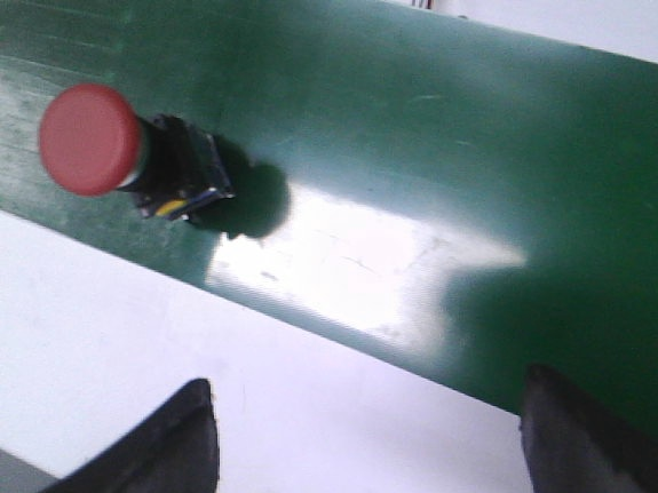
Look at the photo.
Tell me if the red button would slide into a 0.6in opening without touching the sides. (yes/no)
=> No
